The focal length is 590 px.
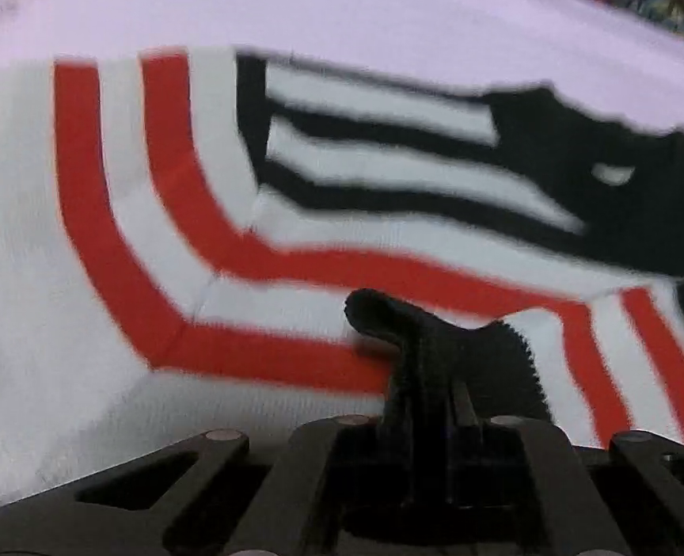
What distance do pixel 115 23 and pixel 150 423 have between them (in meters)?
0.23

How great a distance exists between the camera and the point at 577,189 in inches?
10.52

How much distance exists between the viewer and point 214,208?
0.21 metres

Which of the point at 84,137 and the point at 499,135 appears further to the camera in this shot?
the point at 499,135

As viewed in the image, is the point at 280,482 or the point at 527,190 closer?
the point at 280,482

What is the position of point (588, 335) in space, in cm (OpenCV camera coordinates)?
(9.2, 2.2, 21.0)

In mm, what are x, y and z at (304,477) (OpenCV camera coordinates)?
(-6, 30, 86)

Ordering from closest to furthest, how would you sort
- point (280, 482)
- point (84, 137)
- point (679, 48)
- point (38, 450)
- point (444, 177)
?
point (280, 482) → point (38, 450) → point (84, 137) → point (444, 177) → point (679, 48)

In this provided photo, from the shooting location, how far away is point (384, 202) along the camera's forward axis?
23.3 centimetres

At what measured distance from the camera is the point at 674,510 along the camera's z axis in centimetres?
6.6

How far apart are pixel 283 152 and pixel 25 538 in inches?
7.67

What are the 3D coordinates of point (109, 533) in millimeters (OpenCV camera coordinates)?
(-31, 33, 68)

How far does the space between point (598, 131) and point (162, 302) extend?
25.3cm

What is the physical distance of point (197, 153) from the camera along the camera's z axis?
0.23m

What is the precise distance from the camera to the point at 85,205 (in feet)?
0.66

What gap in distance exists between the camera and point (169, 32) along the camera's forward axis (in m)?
0.28

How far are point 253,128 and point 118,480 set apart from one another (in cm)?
18.5

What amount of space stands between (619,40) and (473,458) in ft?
1.39

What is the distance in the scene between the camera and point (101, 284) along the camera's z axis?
0.18 m

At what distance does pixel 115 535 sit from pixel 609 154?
0.30m

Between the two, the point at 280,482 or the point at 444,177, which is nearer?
the point at 280,482

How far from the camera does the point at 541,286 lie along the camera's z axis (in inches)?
8.71

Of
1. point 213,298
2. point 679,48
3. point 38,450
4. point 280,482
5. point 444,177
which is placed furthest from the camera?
point 679,48
